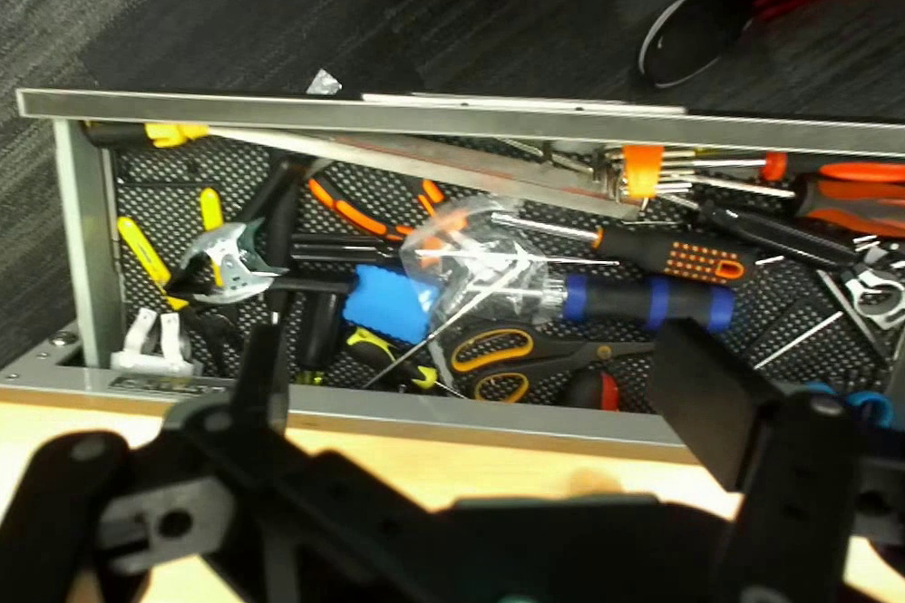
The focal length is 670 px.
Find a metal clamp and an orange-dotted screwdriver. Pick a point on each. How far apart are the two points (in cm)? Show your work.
Metal clamp: at (228, 262), depth ≈ 52.4 cm
Orange-dotted screwdriver: at (670, 254), depth ≈ 52.1 cm
Difference in the image plane ≈ 34.6 cm
Depth difference = 52.4 - 52.1 = 0.3 cm
Distance = √(difference in the image plane² + depth difference²) = √(34.6² + 0.3²) = 34.6 cm
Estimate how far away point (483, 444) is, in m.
0.484
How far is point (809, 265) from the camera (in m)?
0.517
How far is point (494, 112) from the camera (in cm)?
45.8
